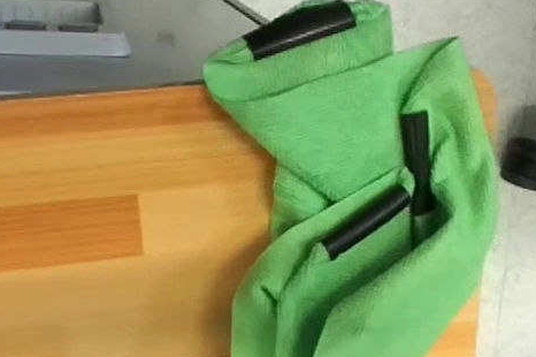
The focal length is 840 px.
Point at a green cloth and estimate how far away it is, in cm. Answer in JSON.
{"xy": [343, 318], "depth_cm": 38.6}
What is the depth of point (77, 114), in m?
0.37
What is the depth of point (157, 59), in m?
0.45
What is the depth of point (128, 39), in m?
0.53
